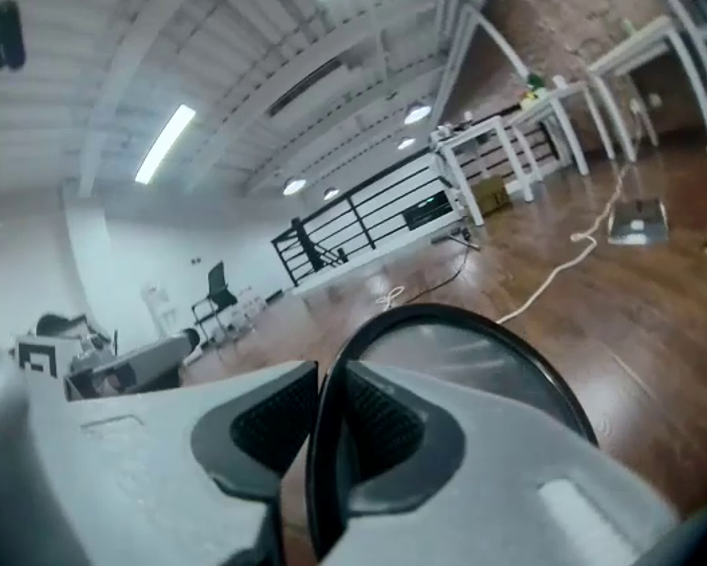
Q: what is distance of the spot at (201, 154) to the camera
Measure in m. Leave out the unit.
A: 2.352
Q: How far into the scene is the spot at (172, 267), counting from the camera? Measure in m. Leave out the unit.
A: 2.410
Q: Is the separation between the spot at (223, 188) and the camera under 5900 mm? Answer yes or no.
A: Yes
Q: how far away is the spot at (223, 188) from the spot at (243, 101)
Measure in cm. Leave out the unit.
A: 227.5
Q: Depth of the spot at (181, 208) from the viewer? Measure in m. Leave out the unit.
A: 2.717
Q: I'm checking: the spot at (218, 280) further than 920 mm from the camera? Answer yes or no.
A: Yes
